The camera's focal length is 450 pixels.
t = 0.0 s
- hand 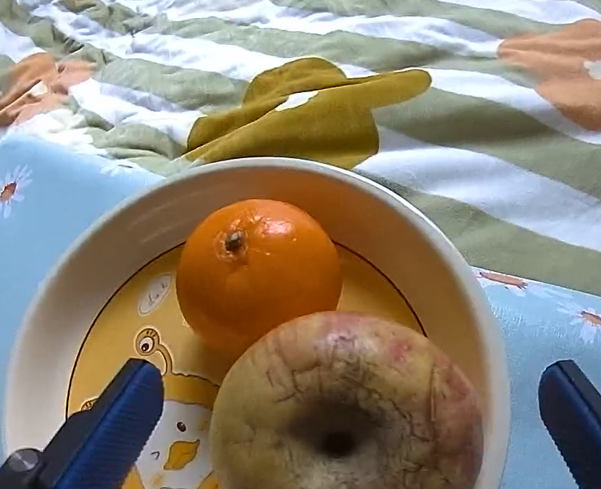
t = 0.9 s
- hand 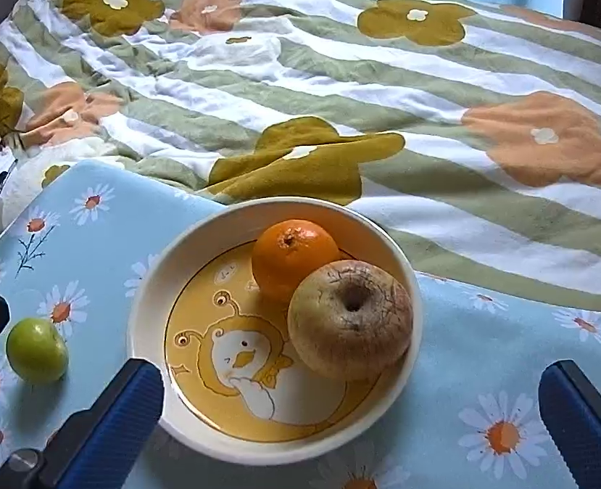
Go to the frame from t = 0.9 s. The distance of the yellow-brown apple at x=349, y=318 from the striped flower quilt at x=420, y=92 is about 64.0 cm.
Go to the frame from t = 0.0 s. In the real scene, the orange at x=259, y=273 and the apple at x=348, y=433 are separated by 6.1 cm, point to point.
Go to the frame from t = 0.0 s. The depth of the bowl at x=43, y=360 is 17.4 cm.
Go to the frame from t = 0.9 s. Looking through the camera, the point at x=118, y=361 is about 31.4 cm away.
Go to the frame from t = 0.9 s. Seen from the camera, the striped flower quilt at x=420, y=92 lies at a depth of 75.9 cm.
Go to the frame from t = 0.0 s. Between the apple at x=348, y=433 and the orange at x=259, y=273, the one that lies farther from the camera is the orange.
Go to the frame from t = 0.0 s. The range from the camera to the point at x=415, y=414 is 9.3 cm.
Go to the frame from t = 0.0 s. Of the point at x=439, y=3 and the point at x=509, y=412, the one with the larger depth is the point at x=439, y=3.
